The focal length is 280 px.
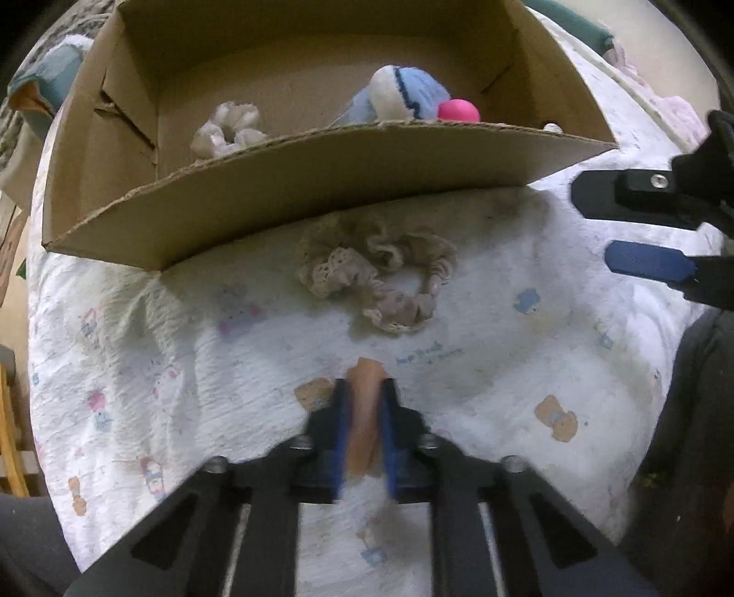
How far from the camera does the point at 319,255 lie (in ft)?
0.433

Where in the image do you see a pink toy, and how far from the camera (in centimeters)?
(457, 111), 12.2 centimeters

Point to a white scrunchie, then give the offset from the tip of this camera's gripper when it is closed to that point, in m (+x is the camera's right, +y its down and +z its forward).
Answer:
(229, 128), offset (-0.084, -0.149, 0.004)

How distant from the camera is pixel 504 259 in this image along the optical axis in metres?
0.147

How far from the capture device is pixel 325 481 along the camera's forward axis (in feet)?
0.216

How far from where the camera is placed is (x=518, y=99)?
0.150 m

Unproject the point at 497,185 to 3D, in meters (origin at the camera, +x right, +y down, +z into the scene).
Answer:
(0.091, -0.086, 0.163)

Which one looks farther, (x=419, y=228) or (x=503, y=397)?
(x=419, y=228)

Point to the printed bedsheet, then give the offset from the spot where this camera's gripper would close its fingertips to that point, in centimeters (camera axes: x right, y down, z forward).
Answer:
(183, 367), offset (-8.9, -0.8, -1.3)

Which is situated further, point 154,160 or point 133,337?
point 154,160

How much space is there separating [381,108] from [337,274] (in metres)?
0.082

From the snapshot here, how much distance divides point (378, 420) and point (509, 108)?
24.6 cm

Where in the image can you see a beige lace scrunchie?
[376,271]

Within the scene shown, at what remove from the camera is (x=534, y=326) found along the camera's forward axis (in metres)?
0.136

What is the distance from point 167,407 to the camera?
11.1cm

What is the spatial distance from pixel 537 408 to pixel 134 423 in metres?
0.215

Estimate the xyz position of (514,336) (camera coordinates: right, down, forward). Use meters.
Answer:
(0.080, 0.013, 0.134)

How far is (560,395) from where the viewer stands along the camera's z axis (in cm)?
12.0

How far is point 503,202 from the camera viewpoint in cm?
16.1

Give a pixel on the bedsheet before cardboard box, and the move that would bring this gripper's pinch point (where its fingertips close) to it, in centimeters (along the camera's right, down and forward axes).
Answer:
(320, 183), offset (-1.6, -8.5, -2.9)

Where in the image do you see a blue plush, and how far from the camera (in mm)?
(404,98), 100 mm

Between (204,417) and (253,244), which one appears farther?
(253,244)
